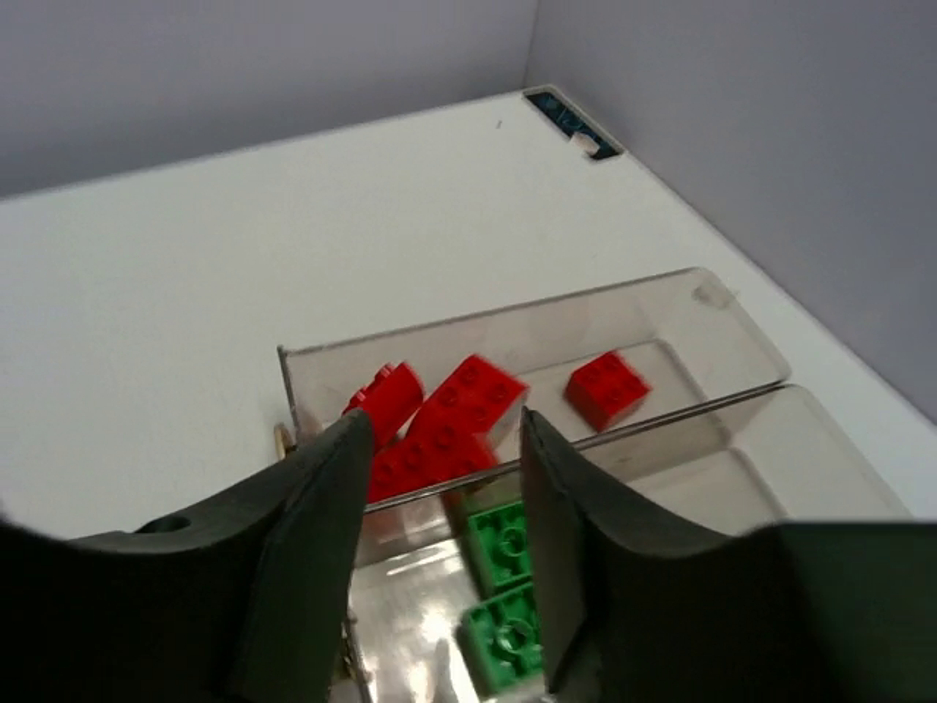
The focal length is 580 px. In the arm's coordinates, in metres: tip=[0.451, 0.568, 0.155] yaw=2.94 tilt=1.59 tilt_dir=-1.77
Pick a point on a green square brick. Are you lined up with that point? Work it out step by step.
Green square brick: at (499, 527)
Where the gripper would land, going straight down: (413, 593)
Error right in the image: about 0.035 m
Error up in the image: about 0.023 m
Image right, in the arm's axes = (cos(yaw), sin(yaw)) = (cos(2.94), sin(2.94)) = (-0.980, 0.200)
Image up, in the arm's axes = (-sin(yaw), cos(yaw)) = (-0.200, -0.980)
Move = error right * image right + error up * image up = 0.035 * (-0.980, 0.200) + 0.023 * (-0.200, -0.980) = (-0.039, -0.016) m
Target = tip + move = (0.451, 0.568) + (-0.039, -0.016) = (0.412, 0.552) m
Distance to move = sqrt((-0.039)^2 + (-0.016)^2) = 0.042 m
Lined up (within 0.02 m)? 0.042 >= 0.02, so no
